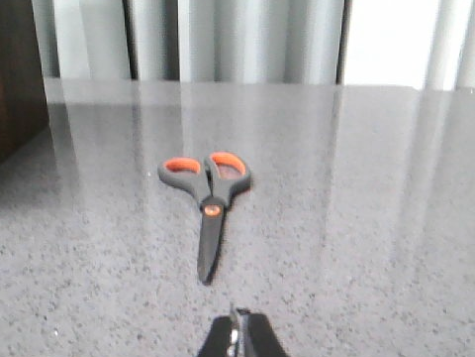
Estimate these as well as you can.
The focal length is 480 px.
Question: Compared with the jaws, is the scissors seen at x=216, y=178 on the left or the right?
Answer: I'd say left.

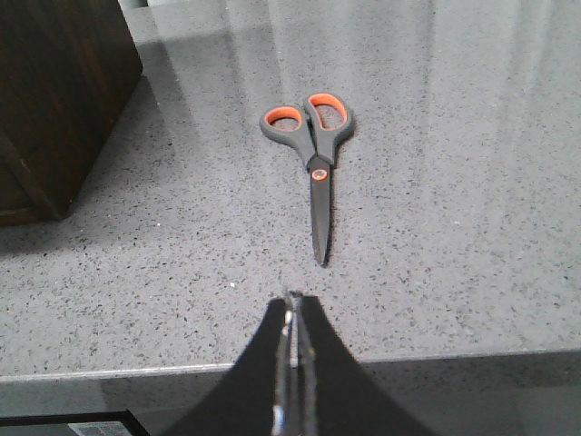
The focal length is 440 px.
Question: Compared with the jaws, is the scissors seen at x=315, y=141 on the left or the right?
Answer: I'd say right.

